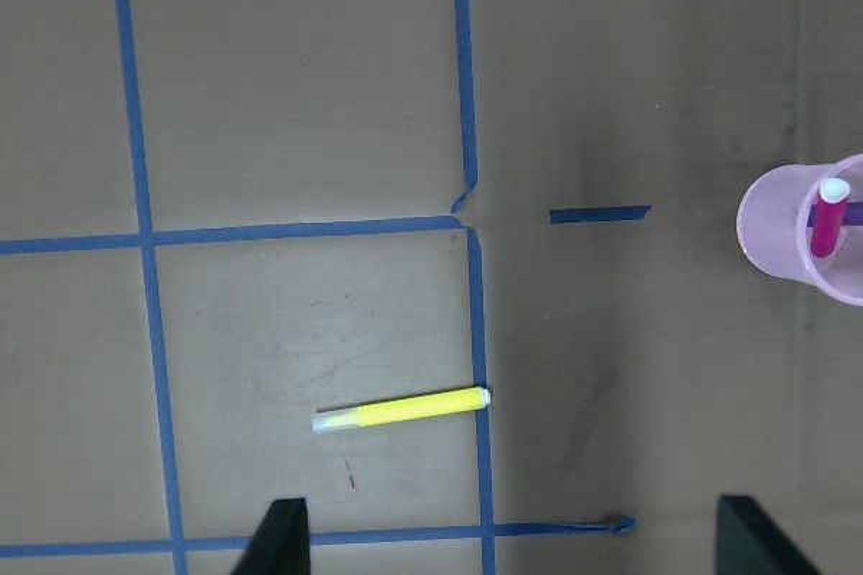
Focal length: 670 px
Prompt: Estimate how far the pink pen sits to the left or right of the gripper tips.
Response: 7.6 inches to the right, more or less.

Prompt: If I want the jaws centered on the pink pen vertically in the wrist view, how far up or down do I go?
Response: Jog 3.0 inches up.

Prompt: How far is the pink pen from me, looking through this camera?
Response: Its depth is about 14.6 inches.

